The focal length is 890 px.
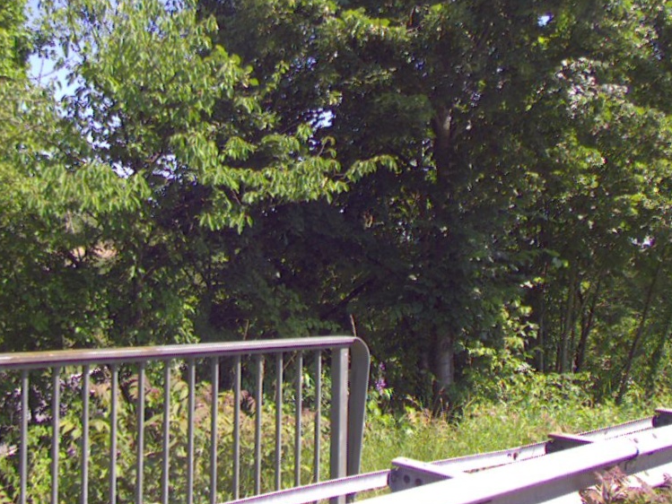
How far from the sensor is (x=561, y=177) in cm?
1397

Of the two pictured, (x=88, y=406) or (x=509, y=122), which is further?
(x=509, y=122)

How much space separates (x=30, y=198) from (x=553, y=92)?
5514 millimetres

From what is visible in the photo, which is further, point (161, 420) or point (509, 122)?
point (509, 122)

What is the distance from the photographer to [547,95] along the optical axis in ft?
31.9

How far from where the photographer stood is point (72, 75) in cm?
780

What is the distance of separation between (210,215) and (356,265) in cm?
314

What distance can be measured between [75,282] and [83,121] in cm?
155

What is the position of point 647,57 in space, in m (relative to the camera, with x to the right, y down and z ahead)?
(3.19, -1.95, 10.04)

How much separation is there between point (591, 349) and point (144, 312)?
11951mm

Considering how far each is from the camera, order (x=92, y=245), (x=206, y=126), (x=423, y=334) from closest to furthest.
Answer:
(x=206, y=126), (x=92, y=245), (x=423, y=334)

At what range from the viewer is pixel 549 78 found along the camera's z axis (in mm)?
9453

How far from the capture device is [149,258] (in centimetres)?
928

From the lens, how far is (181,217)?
9816mm

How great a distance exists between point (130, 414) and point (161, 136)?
2.59 m

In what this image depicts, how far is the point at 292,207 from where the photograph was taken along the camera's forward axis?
380 inches

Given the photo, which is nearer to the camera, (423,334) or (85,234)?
(85,234)

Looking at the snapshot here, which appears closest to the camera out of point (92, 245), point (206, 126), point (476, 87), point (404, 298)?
point (206, 126)

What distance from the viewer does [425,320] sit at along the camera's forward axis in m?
10.9

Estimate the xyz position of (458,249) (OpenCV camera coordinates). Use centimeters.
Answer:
(140, -2, 1092)

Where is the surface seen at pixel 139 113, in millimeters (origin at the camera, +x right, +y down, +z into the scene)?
(-1906, -1290, 8435)

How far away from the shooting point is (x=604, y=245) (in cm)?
1562

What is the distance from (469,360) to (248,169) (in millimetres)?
5230
